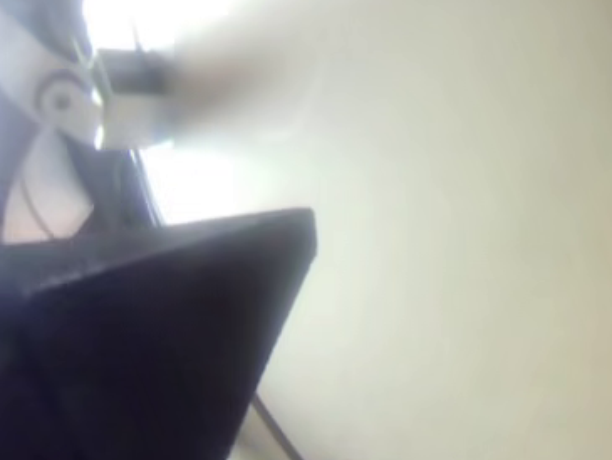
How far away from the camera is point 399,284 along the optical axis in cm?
29.4

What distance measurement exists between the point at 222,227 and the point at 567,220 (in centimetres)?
16.8

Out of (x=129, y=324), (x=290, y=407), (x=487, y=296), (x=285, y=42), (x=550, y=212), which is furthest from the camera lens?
(x=290, y=407)

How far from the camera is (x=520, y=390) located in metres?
0.249

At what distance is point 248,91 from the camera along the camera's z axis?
372 millimetres

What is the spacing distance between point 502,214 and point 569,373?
7.7 centimetres

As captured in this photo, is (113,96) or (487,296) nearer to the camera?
(487,296)

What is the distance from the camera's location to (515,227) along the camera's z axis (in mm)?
233

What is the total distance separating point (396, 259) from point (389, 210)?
25 millimetres

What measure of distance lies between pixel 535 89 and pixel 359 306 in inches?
6.29

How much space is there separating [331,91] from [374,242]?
0.276 feet

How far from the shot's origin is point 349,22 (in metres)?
0.289

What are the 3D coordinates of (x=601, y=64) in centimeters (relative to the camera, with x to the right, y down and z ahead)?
(10.9, -6.0, 18.8)

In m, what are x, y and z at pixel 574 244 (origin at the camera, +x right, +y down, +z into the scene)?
(0.105, 0.009, 0.213)

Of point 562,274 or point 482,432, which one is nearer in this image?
point 562,274

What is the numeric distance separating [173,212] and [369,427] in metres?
0.248

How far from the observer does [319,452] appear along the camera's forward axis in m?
0.393

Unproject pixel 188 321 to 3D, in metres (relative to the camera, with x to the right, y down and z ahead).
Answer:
(-0.017, 0.013, 0.079)

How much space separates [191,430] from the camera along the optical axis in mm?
82

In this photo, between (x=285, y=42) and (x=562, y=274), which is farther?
(x=285, y=42)

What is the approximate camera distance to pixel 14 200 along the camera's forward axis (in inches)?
77.77

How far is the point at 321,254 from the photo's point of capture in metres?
0.340

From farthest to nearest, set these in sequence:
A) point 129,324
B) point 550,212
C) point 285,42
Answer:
point 285,42
point 550,212
point 129,324
